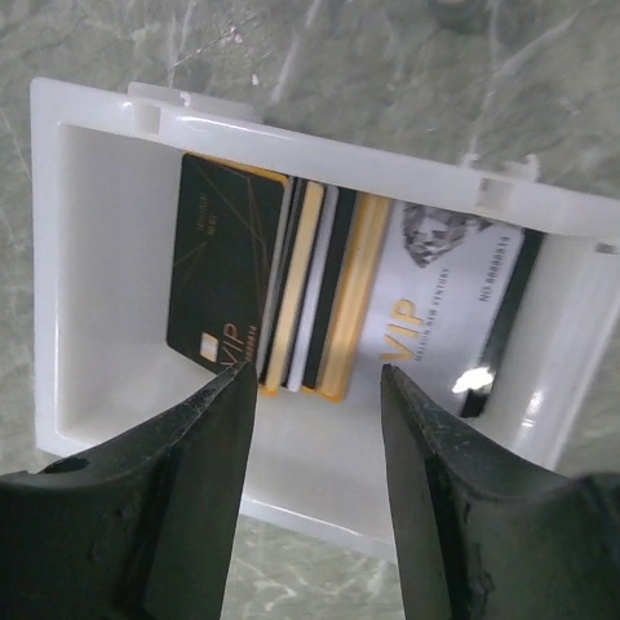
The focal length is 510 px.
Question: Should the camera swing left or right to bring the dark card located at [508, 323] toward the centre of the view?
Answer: right

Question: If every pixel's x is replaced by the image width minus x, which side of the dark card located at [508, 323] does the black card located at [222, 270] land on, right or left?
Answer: right

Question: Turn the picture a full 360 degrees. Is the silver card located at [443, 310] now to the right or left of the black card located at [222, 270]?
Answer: right

